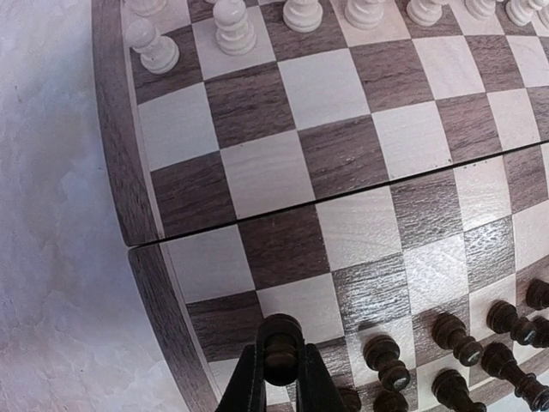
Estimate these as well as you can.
[request] Is the surface at x=293, y=240 nearer the camera than the surface at x=53, y=354, or is it the reverse? Tell me briefly.
[reply] That would be the surface at x=293, y=240.
[request] Based on this photo, what's the distance between the surface at x=53, y=354 and the surface at x=342, y=276? Tell me briefly.
[reply] Somewhere around 7.8 in.
[request] Is it more than 2.1 in from the camera to the surface at x=358, y=287? Return a boolean.
[reply] True
[request] how far is it the surface at x=293, y=240 to the surface at x=240, y=296
Tell me briefly.
[reply] Around 1.2 in.
[request] Camera distance of the surface at x=240, y=296? Tell me briefly.
[reply] Maybe 4.7 in.
[request] how far away is the surface at x=342, y=276 from the camera in this shot
Tell me briefly.
[reply] That's 4.6 in.
